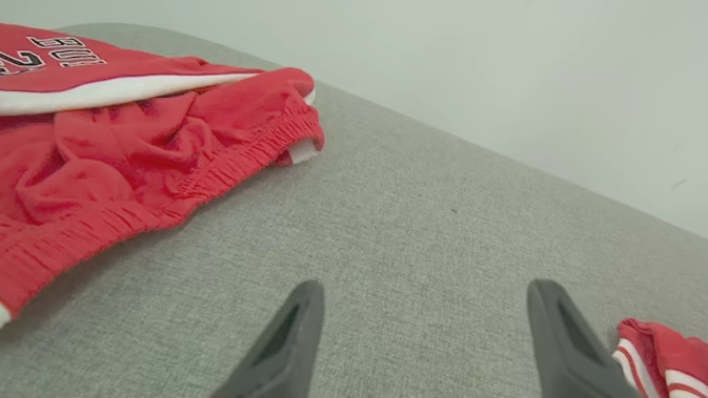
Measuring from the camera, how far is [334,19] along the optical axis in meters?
0.585

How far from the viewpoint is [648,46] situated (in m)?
0.534

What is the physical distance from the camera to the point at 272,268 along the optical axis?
0.215 m

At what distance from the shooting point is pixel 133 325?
17.8cm

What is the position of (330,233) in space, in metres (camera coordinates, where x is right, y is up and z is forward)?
(-0.011, -0.017, 0.244)

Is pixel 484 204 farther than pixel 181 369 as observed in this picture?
Yes

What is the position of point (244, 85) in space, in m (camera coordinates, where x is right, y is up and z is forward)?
(-0.060, 0.062, 0.299)

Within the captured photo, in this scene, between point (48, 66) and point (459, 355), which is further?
point (48, 66)

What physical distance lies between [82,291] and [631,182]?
59.7cm

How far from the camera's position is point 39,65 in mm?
302

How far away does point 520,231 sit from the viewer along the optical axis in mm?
301

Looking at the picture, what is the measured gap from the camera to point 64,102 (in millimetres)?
242

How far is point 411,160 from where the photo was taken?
13.47 inches

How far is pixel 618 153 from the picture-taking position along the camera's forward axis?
58.6cm

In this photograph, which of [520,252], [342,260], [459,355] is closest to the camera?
[459,355]

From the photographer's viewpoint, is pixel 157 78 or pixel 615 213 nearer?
pixel 157 78

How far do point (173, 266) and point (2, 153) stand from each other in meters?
0.076

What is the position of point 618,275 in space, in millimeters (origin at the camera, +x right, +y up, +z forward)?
(156, -45, 288)

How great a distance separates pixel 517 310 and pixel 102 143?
192 mm

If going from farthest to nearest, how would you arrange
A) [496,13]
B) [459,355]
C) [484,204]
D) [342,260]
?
[496,13] > [484,204] > [342,260] > [459,355]

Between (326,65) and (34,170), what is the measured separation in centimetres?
43.4

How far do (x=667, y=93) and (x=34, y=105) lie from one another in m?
0.582

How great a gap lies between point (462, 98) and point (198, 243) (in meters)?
0.440
